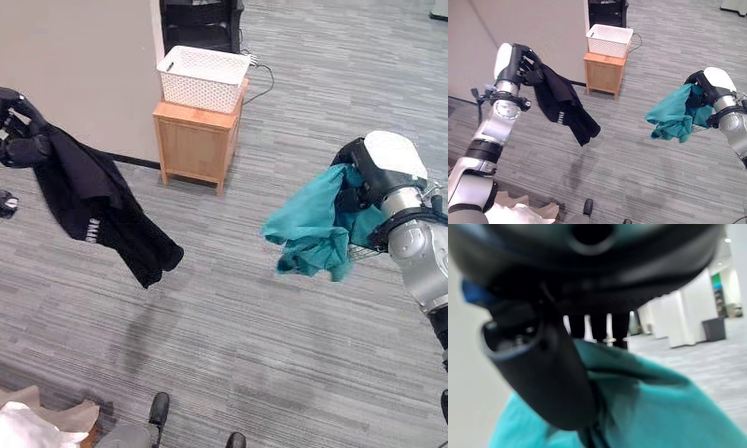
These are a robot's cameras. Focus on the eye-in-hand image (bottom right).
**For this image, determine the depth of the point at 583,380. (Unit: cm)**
8.1 cm

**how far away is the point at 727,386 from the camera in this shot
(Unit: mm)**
1336 mm

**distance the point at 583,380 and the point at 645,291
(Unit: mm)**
57 mm

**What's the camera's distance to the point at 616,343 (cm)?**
14.7 cm

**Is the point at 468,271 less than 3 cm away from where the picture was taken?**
no

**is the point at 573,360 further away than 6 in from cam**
no

